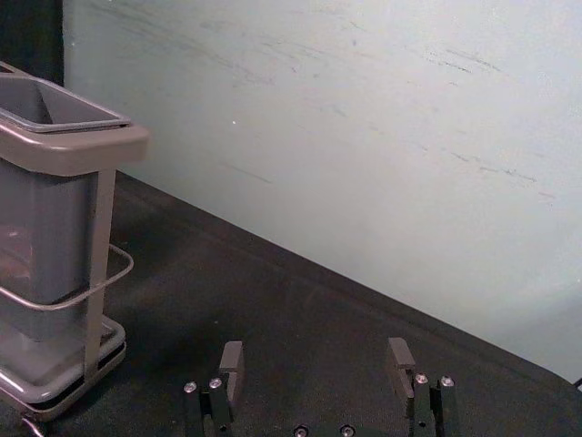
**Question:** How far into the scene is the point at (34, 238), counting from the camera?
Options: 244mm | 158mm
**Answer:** 158mm

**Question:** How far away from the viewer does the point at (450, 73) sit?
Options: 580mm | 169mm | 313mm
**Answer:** 580mm

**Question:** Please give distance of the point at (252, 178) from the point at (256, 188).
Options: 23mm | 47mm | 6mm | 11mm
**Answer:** 23mm

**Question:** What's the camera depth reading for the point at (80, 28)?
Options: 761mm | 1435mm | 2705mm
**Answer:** 761mm

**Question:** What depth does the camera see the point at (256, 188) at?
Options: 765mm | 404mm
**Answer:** 765mm

